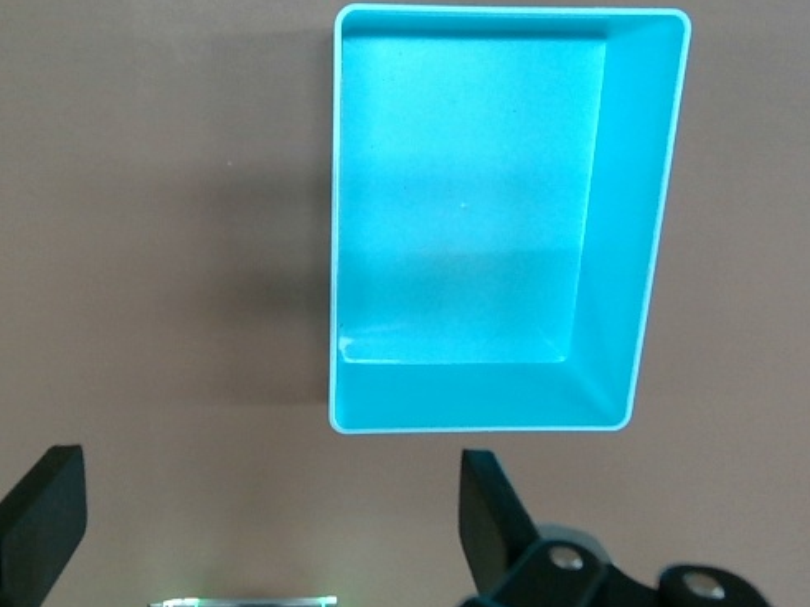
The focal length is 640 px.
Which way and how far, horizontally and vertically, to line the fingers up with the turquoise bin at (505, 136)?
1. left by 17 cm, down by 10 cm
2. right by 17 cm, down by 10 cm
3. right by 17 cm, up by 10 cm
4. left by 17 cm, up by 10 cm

3

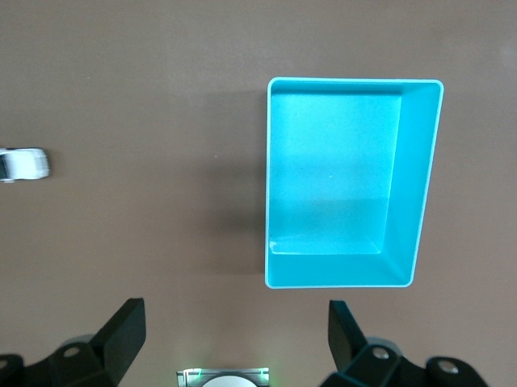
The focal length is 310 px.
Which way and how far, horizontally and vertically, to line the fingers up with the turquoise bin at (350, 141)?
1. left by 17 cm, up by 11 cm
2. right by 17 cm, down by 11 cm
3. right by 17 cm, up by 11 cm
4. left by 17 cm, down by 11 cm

3

